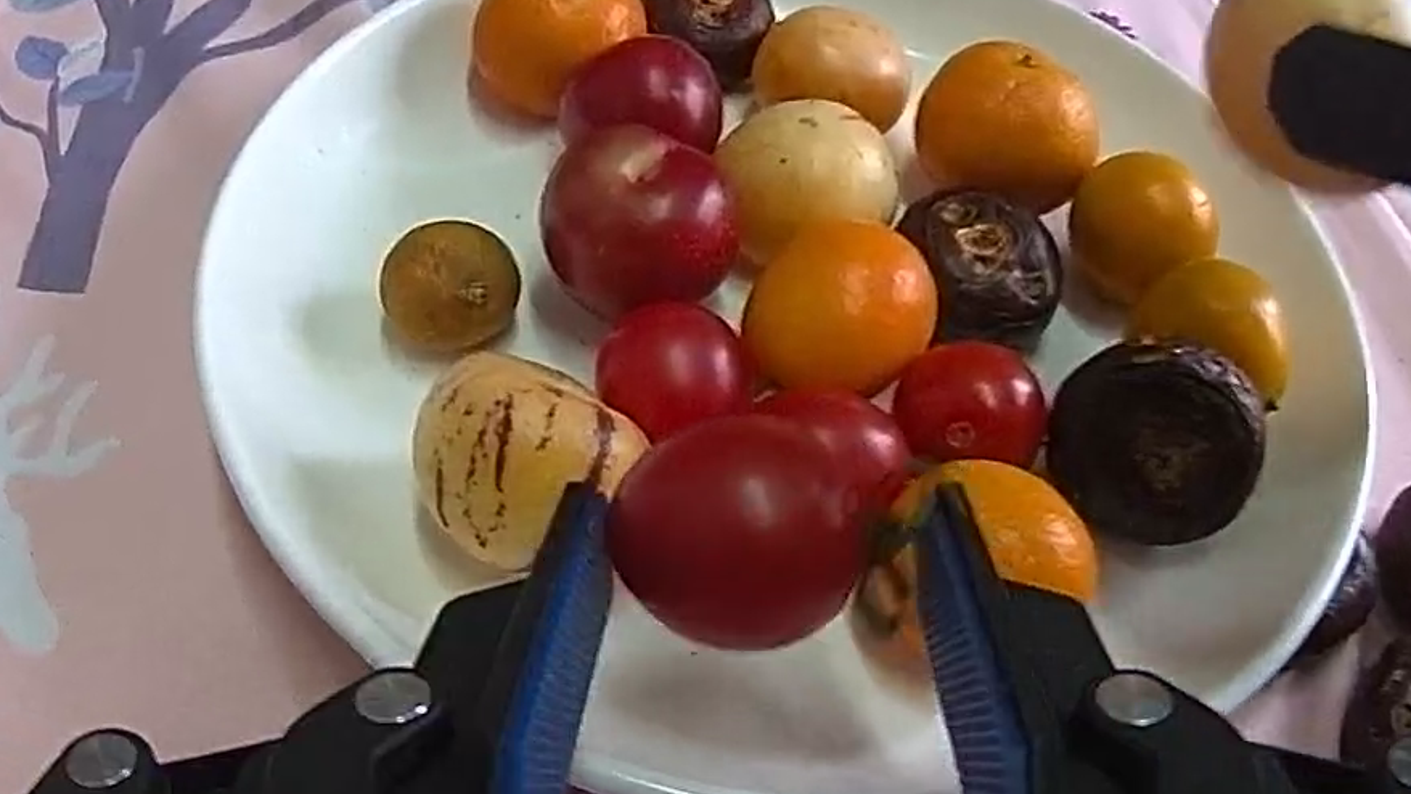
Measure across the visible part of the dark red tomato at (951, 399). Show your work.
Real span ≈ 2.9 cm
Opposite edges: (894, 396), (1047, 406)
Span in the image = √((1047 - 894)² + (406 - 396)²) = 153 px
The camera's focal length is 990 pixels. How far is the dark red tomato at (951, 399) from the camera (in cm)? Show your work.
Distance from the camera = focal length × real span / span in the image = 990 × 2.9 / 153 = 18.8 cm
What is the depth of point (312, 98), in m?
0.215
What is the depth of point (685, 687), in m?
0.150
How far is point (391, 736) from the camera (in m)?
0.070
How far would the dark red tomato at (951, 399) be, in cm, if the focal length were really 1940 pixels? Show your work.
Distance from the camera = focal length × real span / span in the image = 1940 × 2.9 / 153 = 36.8 cm
